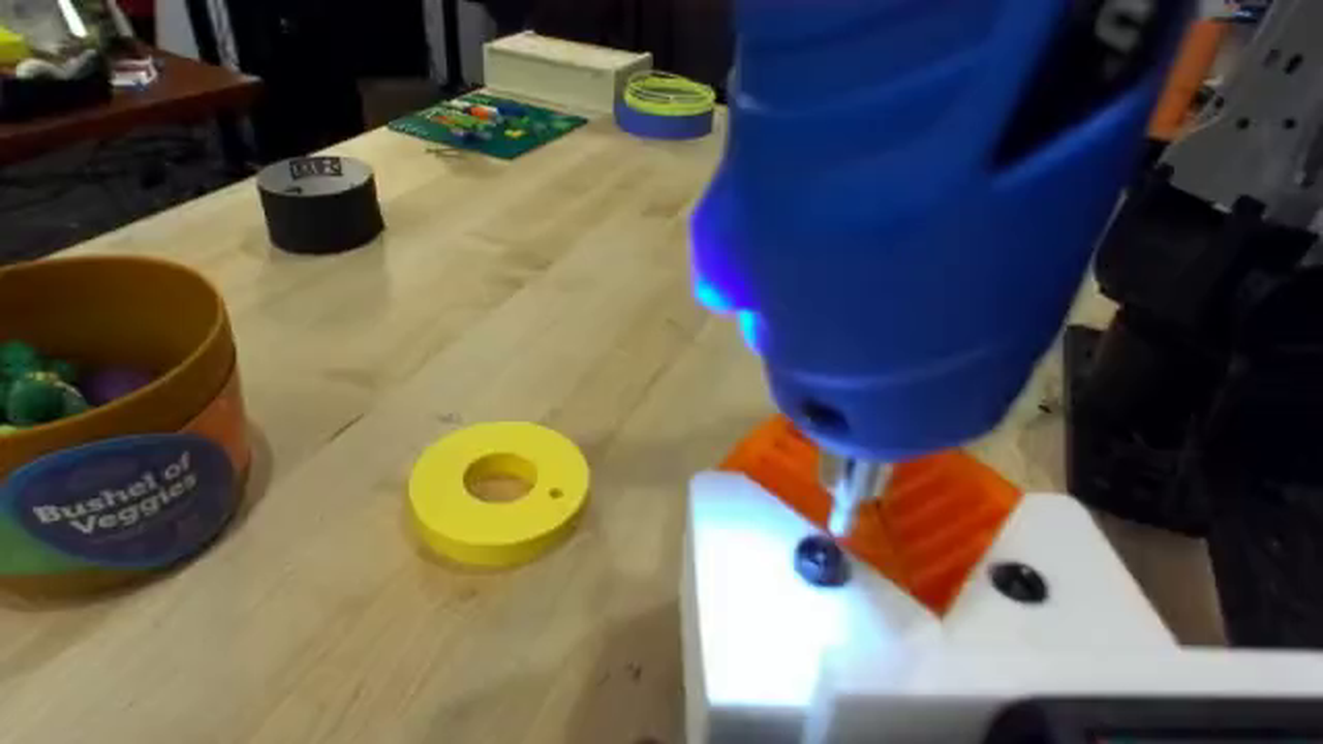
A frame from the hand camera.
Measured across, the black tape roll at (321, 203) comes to 3.2 inches.
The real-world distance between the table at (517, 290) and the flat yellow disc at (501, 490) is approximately 8.4 inches.
